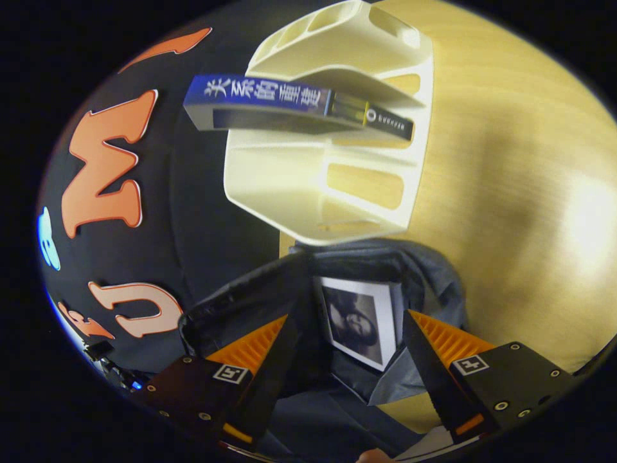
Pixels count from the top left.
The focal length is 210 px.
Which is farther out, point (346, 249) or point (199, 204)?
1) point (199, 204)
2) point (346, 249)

1

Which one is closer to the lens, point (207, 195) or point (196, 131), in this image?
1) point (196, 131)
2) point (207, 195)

1

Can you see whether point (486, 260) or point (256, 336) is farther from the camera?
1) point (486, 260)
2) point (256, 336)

1

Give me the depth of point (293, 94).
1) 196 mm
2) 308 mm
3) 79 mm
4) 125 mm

4

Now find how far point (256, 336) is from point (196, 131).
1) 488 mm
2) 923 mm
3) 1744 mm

1

